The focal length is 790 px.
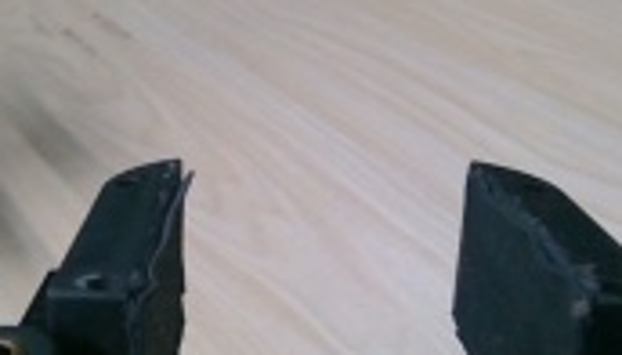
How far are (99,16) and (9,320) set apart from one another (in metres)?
0.26

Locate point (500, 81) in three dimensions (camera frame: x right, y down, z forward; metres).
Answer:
(0.101, -0.052, 0.431)

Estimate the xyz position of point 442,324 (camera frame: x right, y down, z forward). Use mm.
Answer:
(56, 62, 342)

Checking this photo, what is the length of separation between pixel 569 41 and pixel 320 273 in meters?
0.19

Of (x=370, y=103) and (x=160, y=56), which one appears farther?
(x=160, y=56)

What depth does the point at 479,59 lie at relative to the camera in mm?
446

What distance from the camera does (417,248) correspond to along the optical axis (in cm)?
37.1

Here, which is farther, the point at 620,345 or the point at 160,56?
the point at 160,56

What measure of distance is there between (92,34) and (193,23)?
3.15 inches

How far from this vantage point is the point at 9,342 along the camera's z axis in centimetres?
6.7

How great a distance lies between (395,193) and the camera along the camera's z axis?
0.40 meters

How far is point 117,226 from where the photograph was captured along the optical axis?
0.08m

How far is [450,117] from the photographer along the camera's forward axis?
42.2cm

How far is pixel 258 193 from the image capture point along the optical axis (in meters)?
0.42

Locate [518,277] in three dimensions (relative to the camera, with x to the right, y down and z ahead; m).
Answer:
(0.022, 0.010, 0.085)

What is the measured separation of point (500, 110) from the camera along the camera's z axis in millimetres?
416

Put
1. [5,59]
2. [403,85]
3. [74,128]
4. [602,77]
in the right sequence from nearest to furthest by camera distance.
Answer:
[602,77], [403,85], [74,128], [5,59]

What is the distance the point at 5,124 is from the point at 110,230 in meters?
0.47

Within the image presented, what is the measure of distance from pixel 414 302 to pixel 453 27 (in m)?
0.19

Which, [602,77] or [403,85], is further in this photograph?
[403,85]

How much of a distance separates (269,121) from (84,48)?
176mm

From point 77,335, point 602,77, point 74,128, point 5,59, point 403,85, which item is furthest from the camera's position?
point 5,59

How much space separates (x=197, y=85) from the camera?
489 millimetres
